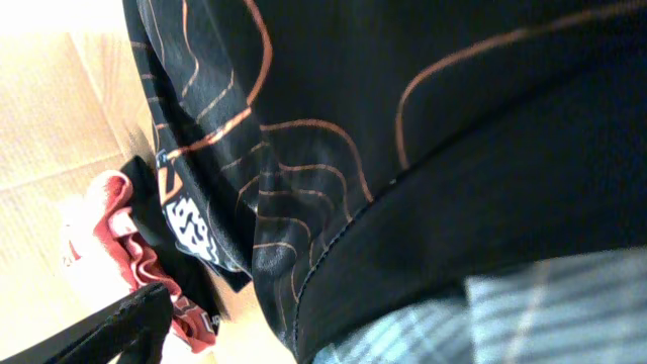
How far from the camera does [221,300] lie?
370 millimetres

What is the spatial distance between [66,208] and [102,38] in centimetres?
21.6

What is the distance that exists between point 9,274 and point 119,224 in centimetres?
29.5

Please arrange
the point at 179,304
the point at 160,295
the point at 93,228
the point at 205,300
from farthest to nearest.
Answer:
the point at 205,300 → the point at 179,304 → the point at 93,228 → the point at 160,295

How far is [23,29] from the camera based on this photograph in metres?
0.491

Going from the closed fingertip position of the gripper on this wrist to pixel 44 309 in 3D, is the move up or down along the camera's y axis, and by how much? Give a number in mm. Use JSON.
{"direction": "down", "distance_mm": 158}

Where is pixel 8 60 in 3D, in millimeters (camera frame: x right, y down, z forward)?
(-477, -183, 489)

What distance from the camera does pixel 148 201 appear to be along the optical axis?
0.366 metres

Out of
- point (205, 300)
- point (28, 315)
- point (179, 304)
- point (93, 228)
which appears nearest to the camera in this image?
point (93, 228)

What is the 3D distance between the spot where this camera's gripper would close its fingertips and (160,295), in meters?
0.045

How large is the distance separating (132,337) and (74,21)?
21.32 inches

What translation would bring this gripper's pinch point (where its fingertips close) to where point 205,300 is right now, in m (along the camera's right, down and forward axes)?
(-0.148, 0.112, 0.307)

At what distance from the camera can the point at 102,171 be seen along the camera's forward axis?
545 mm

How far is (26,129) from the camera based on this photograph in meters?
0.495

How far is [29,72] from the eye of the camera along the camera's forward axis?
1.646 feet

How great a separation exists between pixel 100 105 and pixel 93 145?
0.220 feet

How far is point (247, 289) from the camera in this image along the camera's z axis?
0.277 meters

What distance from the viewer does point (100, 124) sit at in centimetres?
54.9

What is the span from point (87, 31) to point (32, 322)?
422 millimetres

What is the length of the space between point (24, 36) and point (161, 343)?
2.110 feet

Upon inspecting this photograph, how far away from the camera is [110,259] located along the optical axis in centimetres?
33.1

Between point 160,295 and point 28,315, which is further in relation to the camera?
point 28,315

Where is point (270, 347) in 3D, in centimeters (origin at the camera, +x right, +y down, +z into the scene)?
(-5.0, 14.6, 28.9)

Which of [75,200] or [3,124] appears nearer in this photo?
[75,200]

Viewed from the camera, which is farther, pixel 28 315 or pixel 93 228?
pixel 28 315

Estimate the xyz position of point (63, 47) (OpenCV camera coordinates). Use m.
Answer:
(-0.426, -0.219, 0.525)
